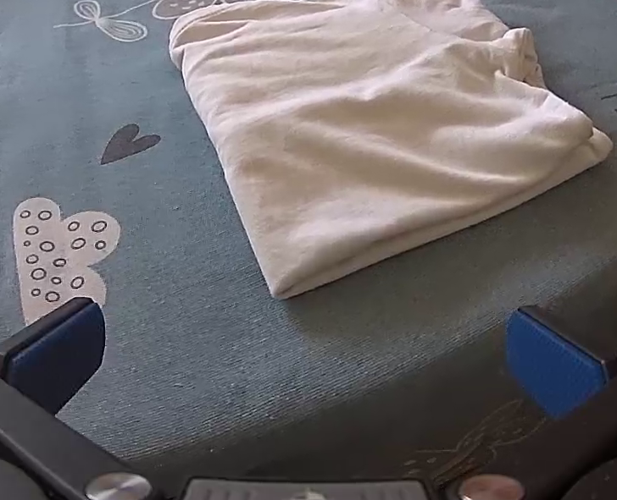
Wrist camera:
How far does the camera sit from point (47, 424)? 6.9 centimetres
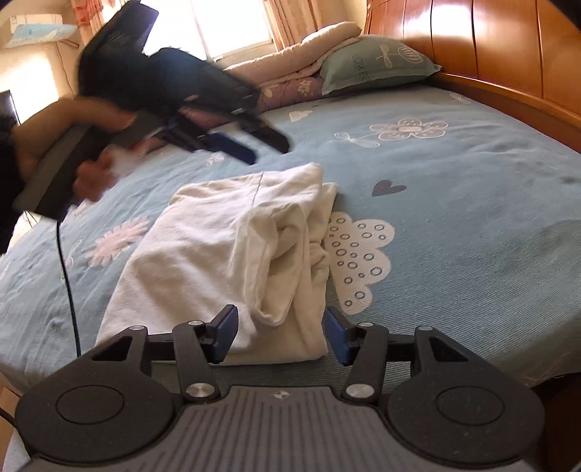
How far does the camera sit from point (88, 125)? 14.6 centimetres
